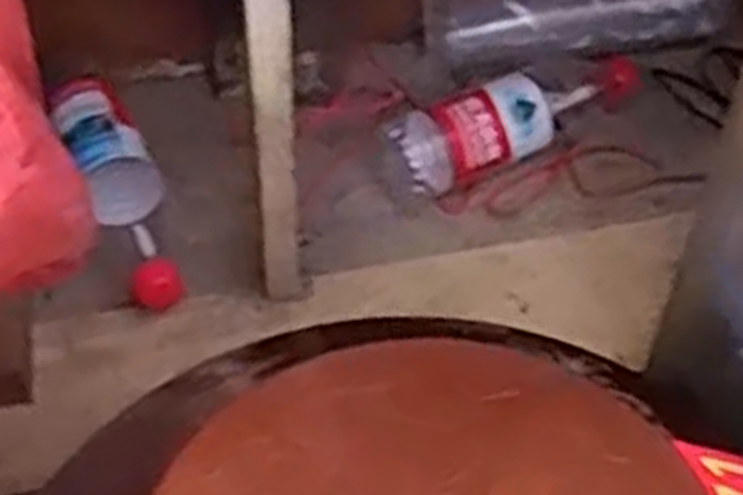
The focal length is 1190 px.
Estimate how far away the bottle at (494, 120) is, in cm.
91.0
